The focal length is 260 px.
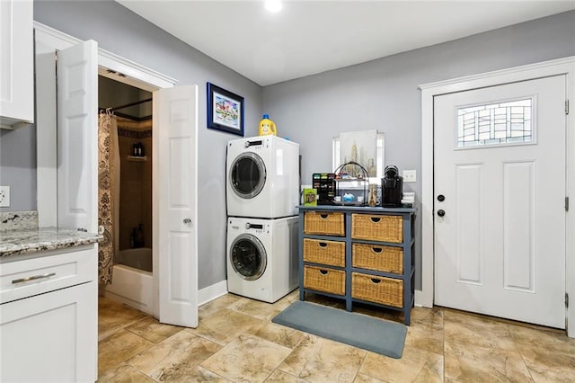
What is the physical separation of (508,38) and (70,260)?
3.57m

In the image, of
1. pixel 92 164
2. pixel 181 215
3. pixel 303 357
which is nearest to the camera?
pixel 92 164

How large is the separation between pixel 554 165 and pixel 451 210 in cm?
82

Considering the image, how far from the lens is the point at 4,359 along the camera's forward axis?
43.0 inches

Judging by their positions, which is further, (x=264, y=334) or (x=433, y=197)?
(x=433, y=197)

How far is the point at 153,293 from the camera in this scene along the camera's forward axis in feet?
7.91

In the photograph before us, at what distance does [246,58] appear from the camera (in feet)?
9.51

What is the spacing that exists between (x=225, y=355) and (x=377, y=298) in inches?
53.1

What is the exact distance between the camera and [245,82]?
3369 mm

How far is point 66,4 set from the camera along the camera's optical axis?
5.72 feet

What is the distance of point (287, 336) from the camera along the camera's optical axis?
2.06m

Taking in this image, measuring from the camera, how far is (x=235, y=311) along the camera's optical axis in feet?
8.28

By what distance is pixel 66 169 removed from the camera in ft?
5.40

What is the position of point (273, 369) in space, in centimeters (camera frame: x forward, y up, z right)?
(169, -113, -9)

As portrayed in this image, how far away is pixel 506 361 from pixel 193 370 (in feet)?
6.70

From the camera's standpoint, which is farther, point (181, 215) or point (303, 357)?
point (181, 215)

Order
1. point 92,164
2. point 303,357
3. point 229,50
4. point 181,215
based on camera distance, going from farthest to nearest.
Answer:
1. point 229,50
2. point 181,215
3. point 303,357
4. point 92,164

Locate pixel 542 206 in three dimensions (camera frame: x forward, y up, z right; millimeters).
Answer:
(2197, -123, 2116)

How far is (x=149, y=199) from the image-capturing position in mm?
3709

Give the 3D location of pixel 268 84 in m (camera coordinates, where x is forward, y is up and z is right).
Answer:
(3.58, 1.45, -0.26)

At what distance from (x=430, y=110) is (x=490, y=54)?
642 millimetres

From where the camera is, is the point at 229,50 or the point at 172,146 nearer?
the point at 172,146

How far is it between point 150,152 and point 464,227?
3.83 m
